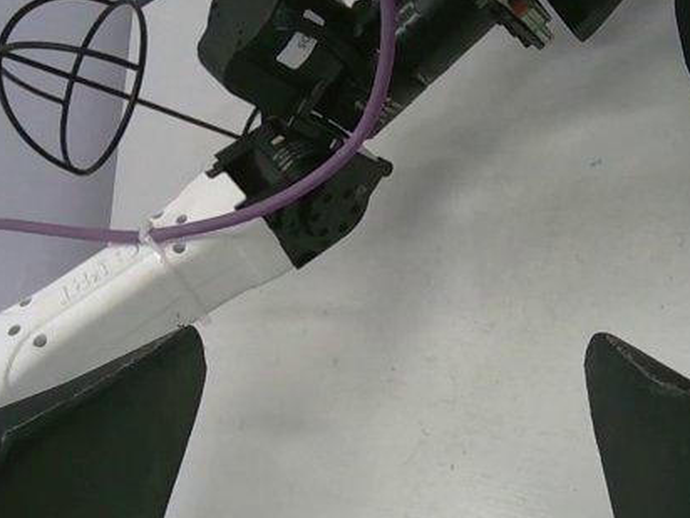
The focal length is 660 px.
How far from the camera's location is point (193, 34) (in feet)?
2.69

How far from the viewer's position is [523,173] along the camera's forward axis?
1.481 feet

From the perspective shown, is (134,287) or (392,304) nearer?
(134,287)

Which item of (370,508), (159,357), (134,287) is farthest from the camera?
(370,508)

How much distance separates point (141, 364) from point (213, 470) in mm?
585

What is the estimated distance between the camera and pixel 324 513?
0.55 metres

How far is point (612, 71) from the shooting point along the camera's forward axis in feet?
1.35

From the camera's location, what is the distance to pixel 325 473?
55.2 cm

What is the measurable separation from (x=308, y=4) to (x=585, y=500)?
1.059ft

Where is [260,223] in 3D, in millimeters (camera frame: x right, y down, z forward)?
(-46, -20, 377)

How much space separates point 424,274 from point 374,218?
0.07 metres

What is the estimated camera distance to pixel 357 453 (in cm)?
52.8

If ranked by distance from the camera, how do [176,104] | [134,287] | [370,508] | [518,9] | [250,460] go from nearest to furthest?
[518,9], [134,287], [370,508], [250,460], [176,104]

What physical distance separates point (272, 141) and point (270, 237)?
55 mm

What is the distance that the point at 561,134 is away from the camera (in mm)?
433

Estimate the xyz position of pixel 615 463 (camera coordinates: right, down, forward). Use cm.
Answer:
(5.3, 4.0, 12.2)

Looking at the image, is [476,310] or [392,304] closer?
[476,310]

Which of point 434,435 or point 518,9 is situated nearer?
point 518,9

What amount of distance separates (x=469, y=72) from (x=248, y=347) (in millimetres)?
334

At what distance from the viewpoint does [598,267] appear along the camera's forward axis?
1.313ft

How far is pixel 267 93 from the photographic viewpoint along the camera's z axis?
1.133 ft

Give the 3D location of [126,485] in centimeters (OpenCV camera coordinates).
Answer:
(-3.7, 3.9, 11.5)

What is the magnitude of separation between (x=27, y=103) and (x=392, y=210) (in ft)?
1.93
